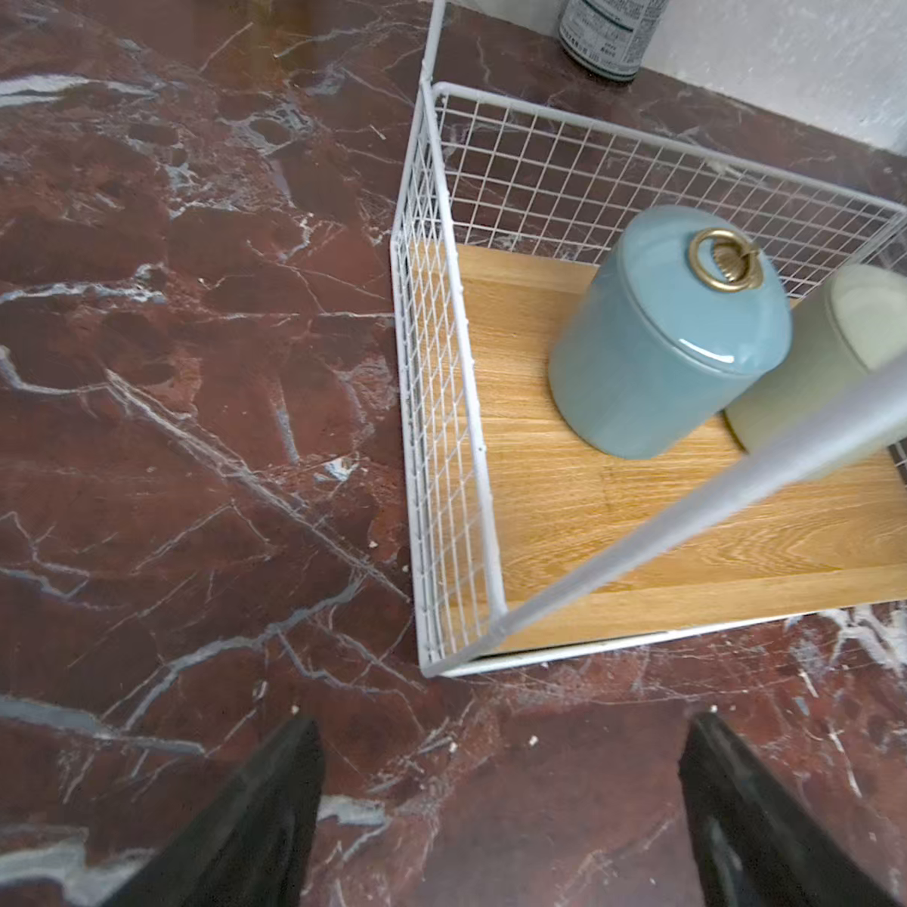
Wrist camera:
Which way should you move, and how far in each direction, so you point directly at the blue-grey canister? Answer in a sentence.
Relative to where the gripper currently aims, the blue-grey canister lies 6.1 cm to the right and 4.4 cm up.

How far does the arm still need to advance before the fingertips are even with the blue-grey canister? Answer in a sentence.
To be level with the blue-grey canister, the gripper must still advance 11.0 cm.

